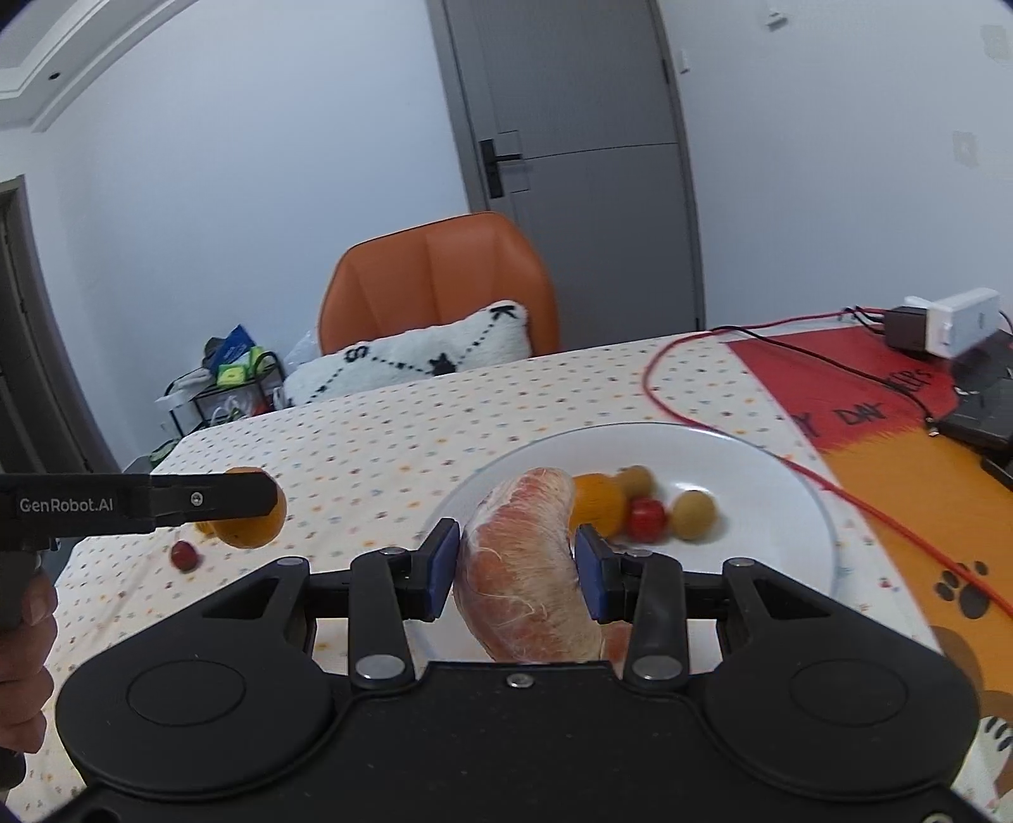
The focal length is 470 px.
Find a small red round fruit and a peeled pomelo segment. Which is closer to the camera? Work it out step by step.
Small red round fruit: at (649, 518), depth ≈ 24.3 cm
Peeled pomelo segment: at (518, 598), depth ≈ 11.4 cm
Depths: 11.4 < 24.3
Closer to the camera: peeled pomelo segment
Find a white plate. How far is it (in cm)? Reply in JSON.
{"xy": [775, 521], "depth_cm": 21.6}
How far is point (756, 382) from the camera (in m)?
0.388
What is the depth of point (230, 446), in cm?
49.7
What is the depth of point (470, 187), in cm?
164.3
